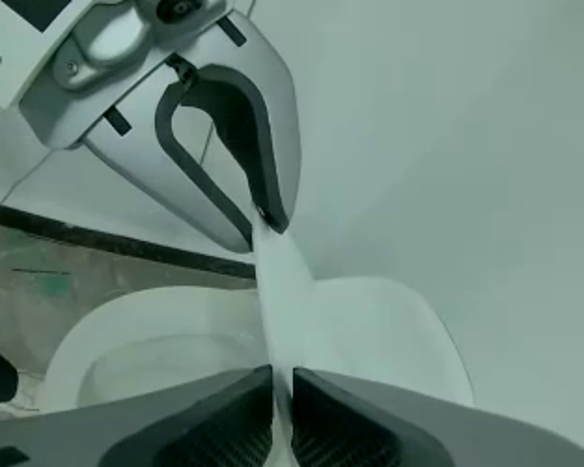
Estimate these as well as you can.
Question: please estimate depth for the surface at (527, 312)
Report lengths in m.
Answer: 0.530 meters, roughly.

Question: Tell me how far into the scene the surface at (118, 165) sits, measured from the camera. Report lengths in m.
Answer: 0.108 meters.

Question: Estimate the true distance between the surface at (55, 180) and the surface at (527, 312). Report lengths in m.
Answer: Estimated: 1.167 meters.

Question: Find the depth of the surface at (353, 23). Report lengths in m.
Answer: Somewhere near 0.499 meters.

Question: Is the camera more than 1 meter away from the surface at (38, 219)? Write 1 for yes and 0 for no.
Answer: 0

Question: Find the depth of the surface at (536, 348). Report lengths in m.
Answer: It's 0.492 meters away.

Question: Please verify whether the lens is less than 1 meter from the surface at (405, 268). Write 1 for yes and 0 for no.
Answer: 1

Question: Measure the surface at (118, 165) to the surface at (353, 23), straight line. Report lengths in m.
Answer: Straight line: 0.596 meters.

